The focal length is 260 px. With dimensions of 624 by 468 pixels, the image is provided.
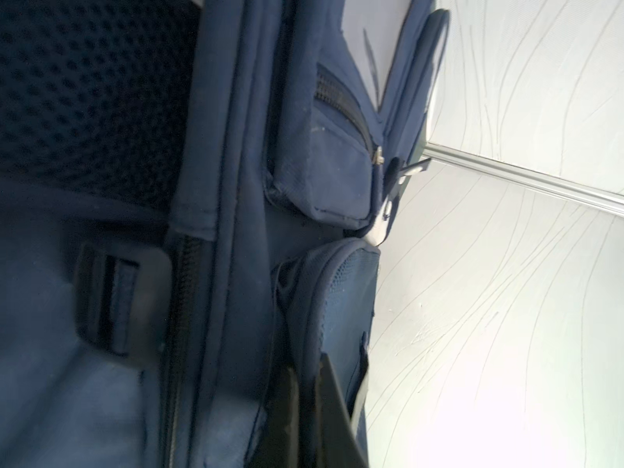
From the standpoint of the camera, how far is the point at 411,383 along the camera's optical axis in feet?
2.20

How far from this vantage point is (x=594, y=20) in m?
0.34

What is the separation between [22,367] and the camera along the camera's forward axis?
2.30 inches

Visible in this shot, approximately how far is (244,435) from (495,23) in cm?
56.1

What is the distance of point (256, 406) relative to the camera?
0.09m

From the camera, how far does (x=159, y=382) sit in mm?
82

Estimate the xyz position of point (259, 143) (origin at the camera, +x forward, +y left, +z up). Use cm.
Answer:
(7.0, 1.4, 2.3)

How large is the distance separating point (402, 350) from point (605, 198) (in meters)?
0.55

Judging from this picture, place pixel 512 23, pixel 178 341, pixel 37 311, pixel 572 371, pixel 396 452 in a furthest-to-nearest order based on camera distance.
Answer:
pixel 396 452 → pixel 572 371 → pixel 512 23 → pixel 178 341 → pixel 37 311

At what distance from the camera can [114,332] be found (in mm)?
68

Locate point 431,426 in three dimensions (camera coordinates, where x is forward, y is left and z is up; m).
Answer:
(0.638, -0.279, -0.422)

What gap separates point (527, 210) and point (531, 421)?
434mm

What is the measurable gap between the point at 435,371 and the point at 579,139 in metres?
0.54

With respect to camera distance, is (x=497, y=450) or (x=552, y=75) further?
(x=497, y=450)

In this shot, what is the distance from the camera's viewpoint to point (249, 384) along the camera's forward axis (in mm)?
85

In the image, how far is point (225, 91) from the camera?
0.198 ft

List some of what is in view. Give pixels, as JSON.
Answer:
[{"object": "zip", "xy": [336, 94]}]
